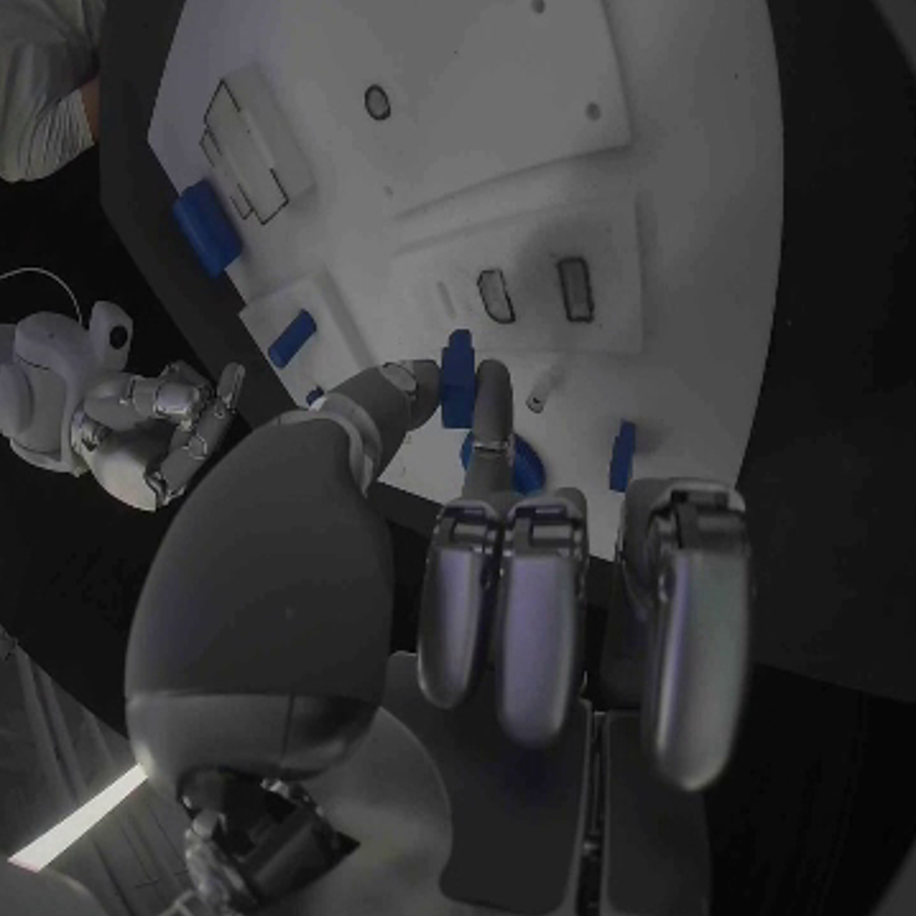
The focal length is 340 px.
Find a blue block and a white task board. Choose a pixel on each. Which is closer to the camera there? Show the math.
Blue block: pixel (200, 215), depth ≈ 20.4 cm
White task board: pixel (440, 279), depth ≈ 15.6 cm
Depths: 15.6 < 20.4
Answer: white task board
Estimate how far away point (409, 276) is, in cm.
16.5
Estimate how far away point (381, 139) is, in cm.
12.2
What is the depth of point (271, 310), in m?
0.259
